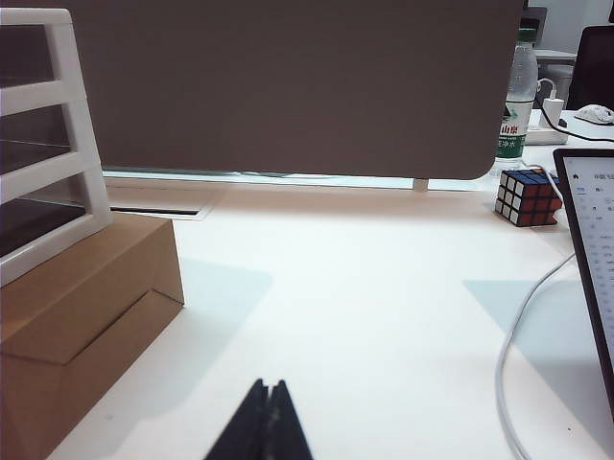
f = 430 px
In the pointing direction, the distance still to close between the jaws and the box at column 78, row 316 is 14.4 cm.
The left/right displacement of the box relative to the tool tip is 14.4 cm to the left.
